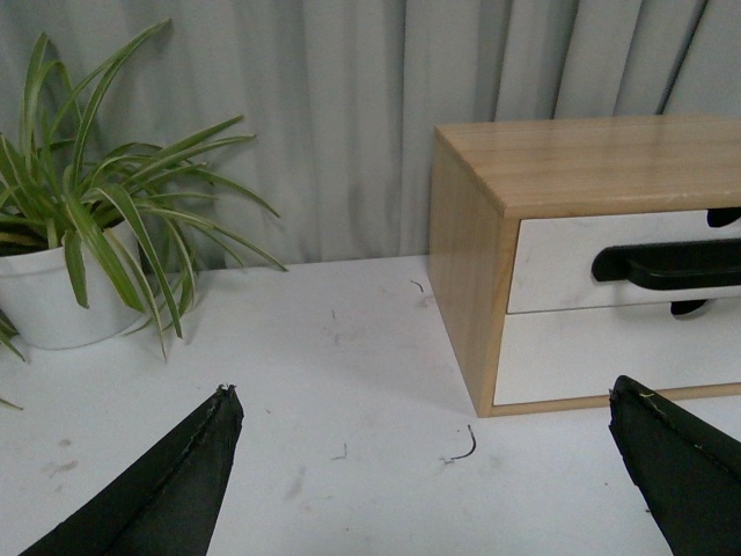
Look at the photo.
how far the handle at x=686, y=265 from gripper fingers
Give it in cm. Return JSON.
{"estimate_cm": 31.7}
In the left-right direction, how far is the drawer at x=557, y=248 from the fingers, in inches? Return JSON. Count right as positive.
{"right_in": 5.1}
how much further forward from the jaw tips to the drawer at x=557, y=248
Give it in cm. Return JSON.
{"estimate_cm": 22.8}
